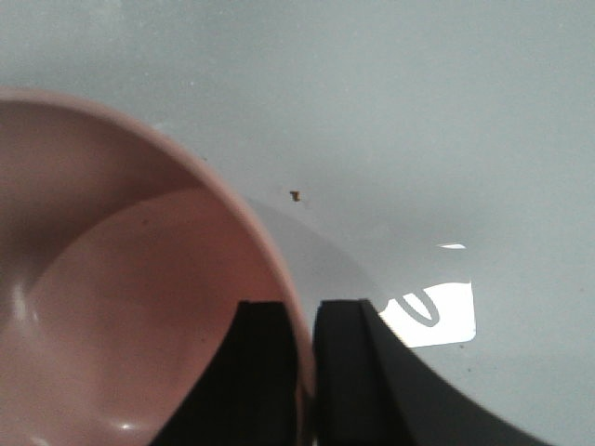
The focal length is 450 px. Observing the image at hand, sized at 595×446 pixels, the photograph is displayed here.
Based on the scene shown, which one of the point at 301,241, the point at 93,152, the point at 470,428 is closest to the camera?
the point at 470,428

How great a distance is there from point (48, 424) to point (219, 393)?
0.099 meters

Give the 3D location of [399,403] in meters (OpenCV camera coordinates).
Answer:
(0.015, 0.030, 0.071)

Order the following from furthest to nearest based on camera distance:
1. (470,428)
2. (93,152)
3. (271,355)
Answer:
(93,152) > (271,355) > (470,428)

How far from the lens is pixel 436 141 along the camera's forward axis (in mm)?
150

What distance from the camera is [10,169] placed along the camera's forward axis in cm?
13.0

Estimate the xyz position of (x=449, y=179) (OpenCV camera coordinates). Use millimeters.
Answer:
(49, -11, 151)

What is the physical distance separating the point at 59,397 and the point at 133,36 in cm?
11.9

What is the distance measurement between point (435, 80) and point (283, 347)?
10.2 cm

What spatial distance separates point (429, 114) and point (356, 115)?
24 mm

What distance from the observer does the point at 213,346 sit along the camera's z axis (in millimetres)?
153

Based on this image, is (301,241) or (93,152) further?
(301,241)

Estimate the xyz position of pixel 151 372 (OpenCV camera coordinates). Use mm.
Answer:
(-51, 54, 156)

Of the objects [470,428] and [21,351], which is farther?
[21,351]

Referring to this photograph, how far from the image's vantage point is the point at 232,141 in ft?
0.492

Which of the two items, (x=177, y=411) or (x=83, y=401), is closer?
(x=177, y=411)

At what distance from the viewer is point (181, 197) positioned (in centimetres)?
14.8

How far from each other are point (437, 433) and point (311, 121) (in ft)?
0.338

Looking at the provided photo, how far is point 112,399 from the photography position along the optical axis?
0.502 ft

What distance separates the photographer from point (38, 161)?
0.131 metres

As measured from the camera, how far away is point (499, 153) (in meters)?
0.150

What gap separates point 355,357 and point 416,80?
9.6cm

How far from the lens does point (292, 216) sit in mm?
153
